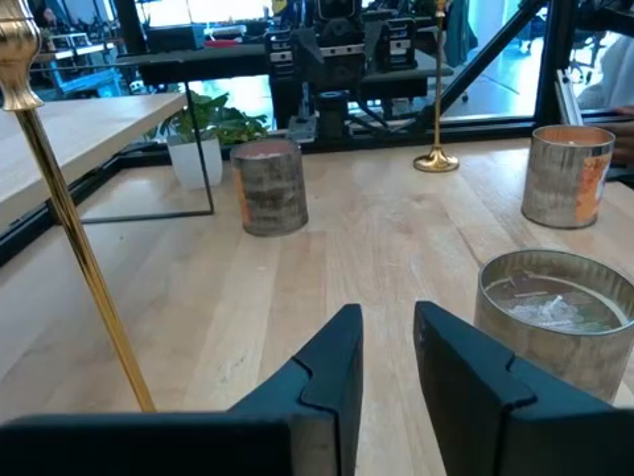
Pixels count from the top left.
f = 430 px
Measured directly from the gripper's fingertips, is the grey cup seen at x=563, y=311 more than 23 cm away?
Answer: nope
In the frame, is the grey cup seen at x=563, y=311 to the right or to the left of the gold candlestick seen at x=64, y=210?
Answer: right
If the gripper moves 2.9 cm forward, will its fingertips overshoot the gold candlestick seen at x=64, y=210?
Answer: nope
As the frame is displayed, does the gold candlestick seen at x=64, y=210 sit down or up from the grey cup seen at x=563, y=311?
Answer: up
